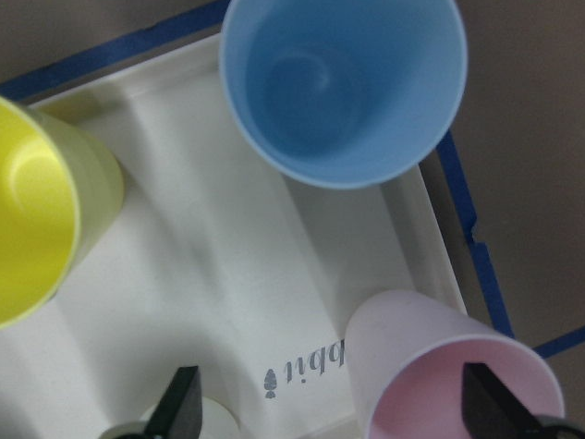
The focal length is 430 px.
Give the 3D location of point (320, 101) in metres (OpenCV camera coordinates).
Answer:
(0.013, -0.057, 0.207)

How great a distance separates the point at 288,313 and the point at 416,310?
6.9 centimetres

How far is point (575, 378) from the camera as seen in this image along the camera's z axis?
25.5 cm

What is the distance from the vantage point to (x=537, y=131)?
0.748ft

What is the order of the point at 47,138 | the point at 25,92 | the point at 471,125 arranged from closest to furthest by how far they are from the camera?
1. the point at 47,138
2. the point at 25,92
3. the point at 471,125

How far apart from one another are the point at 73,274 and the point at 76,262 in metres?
0.08

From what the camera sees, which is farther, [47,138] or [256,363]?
[256,363]

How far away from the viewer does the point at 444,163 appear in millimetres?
226

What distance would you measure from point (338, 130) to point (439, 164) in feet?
0.20

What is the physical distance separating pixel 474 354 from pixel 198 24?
19.7 centimetres

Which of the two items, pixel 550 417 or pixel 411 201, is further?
pixel 411 201

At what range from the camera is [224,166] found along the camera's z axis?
0.693 feet

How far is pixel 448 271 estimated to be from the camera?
228 millimetres

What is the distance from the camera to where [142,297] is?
0.22 meters

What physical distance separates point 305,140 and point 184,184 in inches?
2.49

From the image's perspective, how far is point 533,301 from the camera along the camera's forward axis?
24.4cm

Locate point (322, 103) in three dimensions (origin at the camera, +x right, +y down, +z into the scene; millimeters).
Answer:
(14, -56, 207)

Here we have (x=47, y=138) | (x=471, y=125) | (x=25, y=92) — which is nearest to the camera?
(x=47, y=138)

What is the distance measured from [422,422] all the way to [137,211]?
0.17 m

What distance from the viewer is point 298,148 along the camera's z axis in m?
0.21

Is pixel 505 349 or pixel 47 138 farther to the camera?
pixel 505 349

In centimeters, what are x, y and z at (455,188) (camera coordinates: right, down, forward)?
(8.7, -1.7, 22.9)

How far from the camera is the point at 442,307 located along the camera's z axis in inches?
7.66
